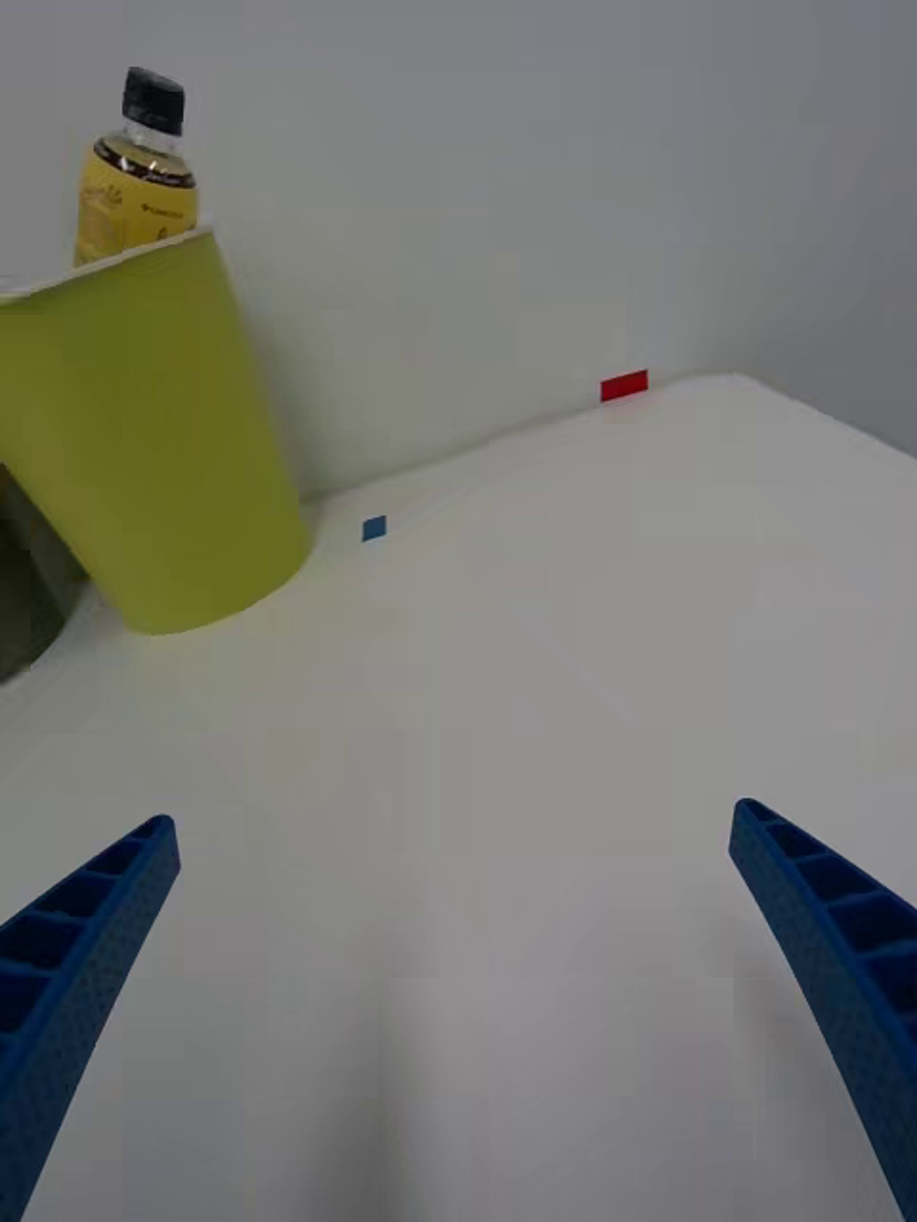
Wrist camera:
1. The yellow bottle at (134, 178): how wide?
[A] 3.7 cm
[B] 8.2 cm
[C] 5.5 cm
C
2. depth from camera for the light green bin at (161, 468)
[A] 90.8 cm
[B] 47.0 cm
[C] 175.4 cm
B
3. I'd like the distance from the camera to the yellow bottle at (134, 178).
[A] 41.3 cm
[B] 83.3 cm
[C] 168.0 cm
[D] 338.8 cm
A
